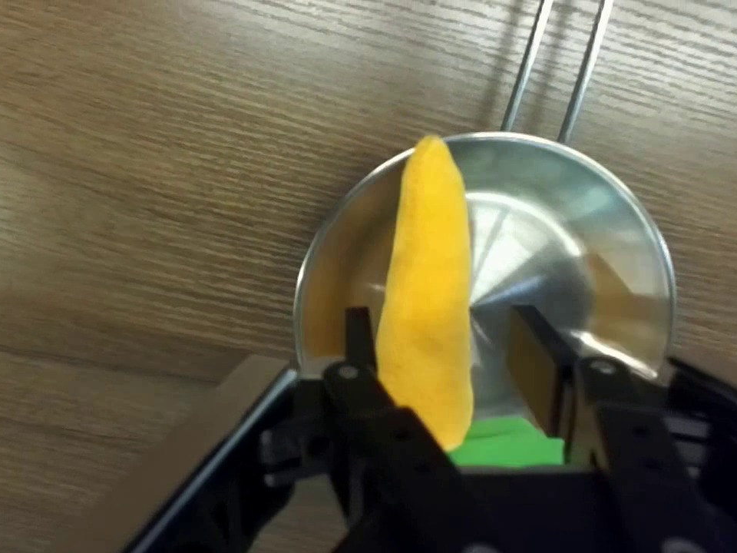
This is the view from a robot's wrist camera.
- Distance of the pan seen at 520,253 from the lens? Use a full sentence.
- Relative to the camera, the pan seen at 520,253 sits at a depth of 0.221 m.
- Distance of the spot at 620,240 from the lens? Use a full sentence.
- Relative to the camera, the spot at 620,240 sits at a depth of 0.207 m.
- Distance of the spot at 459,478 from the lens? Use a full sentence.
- Relative to the camera, the spot at 459,478 sits at a depth of 0.086 m.
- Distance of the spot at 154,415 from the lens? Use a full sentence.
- Relative to the camera, the spot at 154,415 sits at a depth of 0.243 m.
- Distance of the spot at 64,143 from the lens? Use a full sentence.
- Relative to the camera, the spot at 64,143 sits at a depth of 0.220 m.
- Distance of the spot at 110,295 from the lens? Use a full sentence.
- Relative to the camera, the spot at 110,295 sits at a depth of 0.233 m.
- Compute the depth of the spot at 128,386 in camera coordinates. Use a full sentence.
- The estimated depth of the spot at 128,386 from the camera is 0.241 m.
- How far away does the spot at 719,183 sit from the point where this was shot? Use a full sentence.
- The image puts the spot at 719,183 at a depth of 0.221 m.
